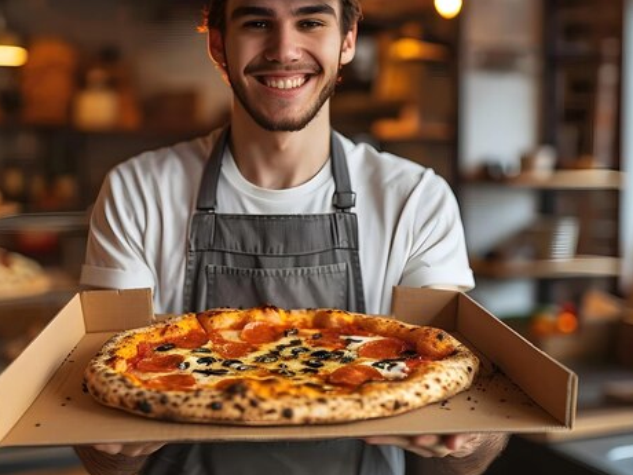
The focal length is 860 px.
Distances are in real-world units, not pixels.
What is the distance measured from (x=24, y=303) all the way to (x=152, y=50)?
2458 mm

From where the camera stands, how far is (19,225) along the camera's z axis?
377cm

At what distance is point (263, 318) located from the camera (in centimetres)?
203

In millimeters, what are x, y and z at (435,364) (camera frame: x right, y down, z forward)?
(228, 242, 1664)

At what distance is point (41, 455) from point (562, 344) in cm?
268

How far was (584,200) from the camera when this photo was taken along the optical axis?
20.3 ft

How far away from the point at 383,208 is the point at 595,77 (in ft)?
14.3

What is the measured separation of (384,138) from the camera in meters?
6.00

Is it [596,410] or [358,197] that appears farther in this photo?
[596,410]

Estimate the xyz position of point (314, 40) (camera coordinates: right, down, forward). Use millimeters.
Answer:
(-5, -460, 2007)

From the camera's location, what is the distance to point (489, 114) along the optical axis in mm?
6223

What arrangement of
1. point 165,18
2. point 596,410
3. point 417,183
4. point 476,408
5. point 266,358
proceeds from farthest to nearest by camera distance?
1. point 165,18
2. point 596,410
3. point 417,183
4. point 266,358
5. point 476,408

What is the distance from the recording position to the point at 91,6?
564cm

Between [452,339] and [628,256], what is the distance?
14.8 feet

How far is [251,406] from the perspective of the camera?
1.44m

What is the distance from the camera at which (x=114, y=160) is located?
5625mm

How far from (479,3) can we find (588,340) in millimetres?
2591

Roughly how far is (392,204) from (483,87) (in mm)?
4243

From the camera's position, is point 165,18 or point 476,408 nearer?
point 476,408

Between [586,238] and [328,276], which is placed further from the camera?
[586,238]

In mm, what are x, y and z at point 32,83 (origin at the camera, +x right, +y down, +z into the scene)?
(-1778, -964, 5324)

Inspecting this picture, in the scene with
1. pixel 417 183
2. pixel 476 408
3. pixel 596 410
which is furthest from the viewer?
pixel 596 410

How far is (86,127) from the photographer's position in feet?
17.4
